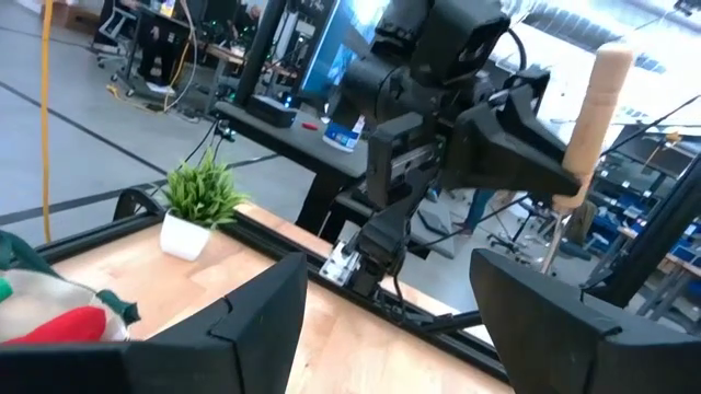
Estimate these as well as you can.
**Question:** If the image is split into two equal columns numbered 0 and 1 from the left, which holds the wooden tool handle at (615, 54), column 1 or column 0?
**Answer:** Column 1.

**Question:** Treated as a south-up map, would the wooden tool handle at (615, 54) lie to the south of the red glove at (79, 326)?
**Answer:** Yes.

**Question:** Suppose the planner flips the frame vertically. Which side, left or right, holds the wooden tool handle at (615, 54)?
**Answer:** Right.

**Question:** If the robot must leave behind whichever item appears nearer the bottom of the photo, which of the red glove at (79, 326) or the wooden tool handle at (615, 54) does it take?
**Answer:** The wooden tool handle.

